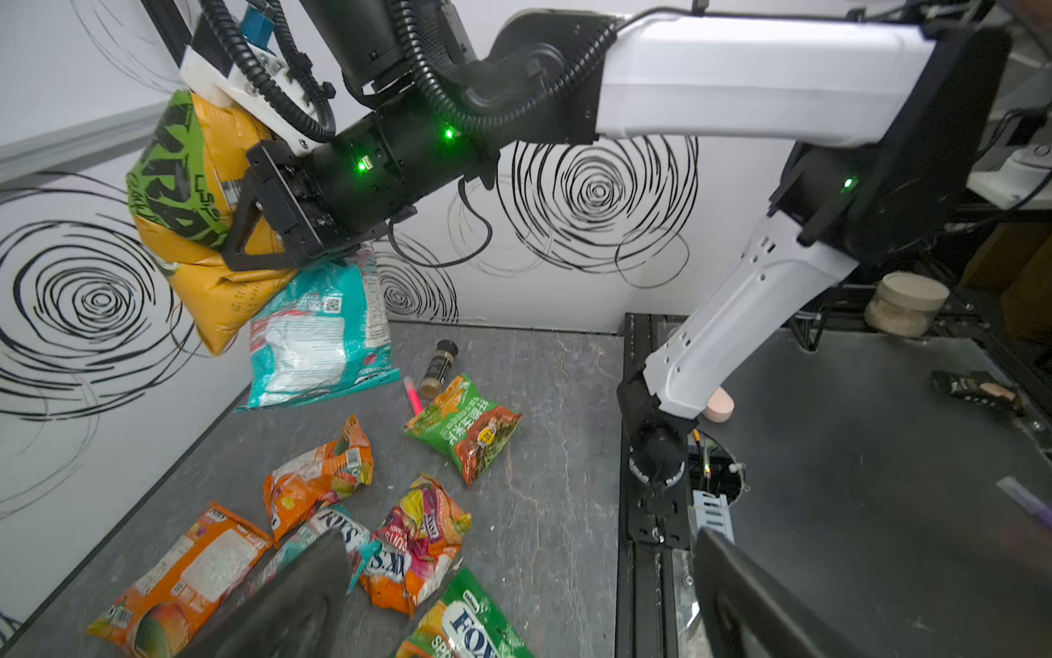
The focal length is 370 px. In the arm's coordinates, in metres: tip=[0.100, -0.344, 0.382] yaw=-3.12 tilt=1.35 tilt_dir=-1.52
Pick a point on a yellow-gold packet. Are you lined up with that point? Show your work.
Yellow-gold packet: at (188, 188)
Going straight down, the gripper lands: below the image
Gap right in the image ≈ -0.206 m
Gap up in the image ≈ 0.197 m
Image right, in the arm's axes = (cos(yaw), sin(yaw)) = (cos(-3.12), sin(-3.12)) = (-1.000, -0.022)
Image up, in the arm's axes = (-sin(yaw), cos(yaw)) = (0.022, -1.000)
Move = gap right × image right + gap up × image up = -0.206 × (-1.000, -0.022) + 0.197 × (0.022, -1.000) = (0.210, -0.192) m
New position = tip + move = (0.100, -0.344) + (0.210, -0.192) = (0.310, -0.536) m
Length of the move = √(0.210² + (-0.192)²) = 0.285 m
Lined up (within 0.02 m)? 0.285 ≥ 0.02, so no
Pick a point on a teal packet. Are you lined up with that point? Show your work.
Teal packet: at (318, 336)
Going straight down, the gripper lands: below the image
Gap right in the image ≈ -0.163 m
Gap up in the image ≈ 0.180 m
Image right, in the arm's axes = (cos(yaw), sin(yaw)) = (cos(-3.12), sin(-3.12)) = (-1.000, -0.022)
Image up, in the arm's axes = (-sin(yaw), cos(yaw)) = (0.022, -1.000)
Move = gap right × image right + gap up × image up = -0.163 × (-1.000, -0.022) + 0.180 × (0.022, -1.000) = (0.167, -0.176) m
New position = tip + move = (0.100, -0.344) + (0.167, -0.176) = (0.267, -0.520) m
Length of the move = √(0.167² + (-0.176)²) = 0.243 m
Lined up (within 0.02 m)? 0.243 ≥ 0.02, so no
